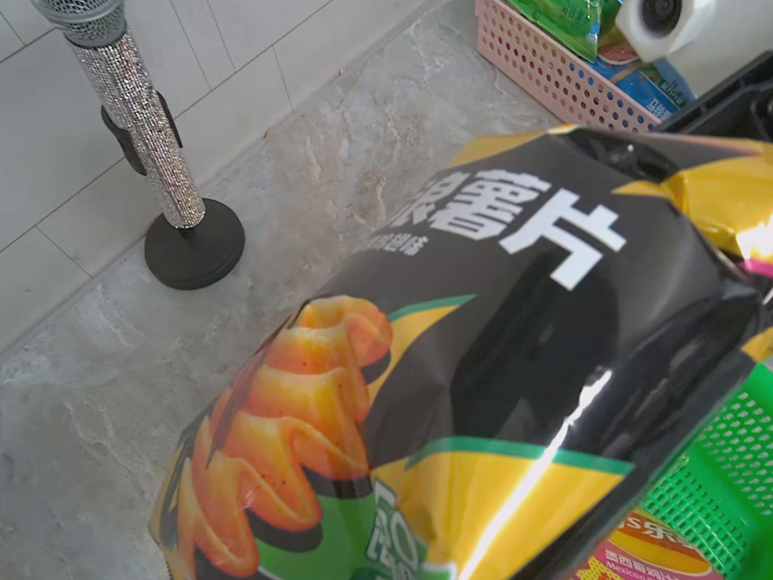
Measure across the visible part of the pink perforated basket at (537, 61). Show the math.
True size ≈ 7.2 cm
Opposite edges: (529, 93), (568, 50)
Size in pixels = √((568 - 529)² + (93 - 50)²) = 58 px
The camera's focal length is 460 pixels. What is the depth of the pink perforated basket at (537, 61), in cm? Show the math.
Distance = focal length × true size / size in pixels = 460 × 7.2 / 58 = 57.1 cm
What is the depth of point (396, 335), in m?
0.097
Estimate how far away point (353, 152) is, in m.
0.584
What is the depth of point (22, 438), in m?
0.451
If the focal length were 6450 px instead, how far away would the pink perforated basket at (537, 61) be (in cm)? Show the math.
Distance = focal length × true size / size in pixels = 6450 × 7.2 / 58 = 800.7 cm
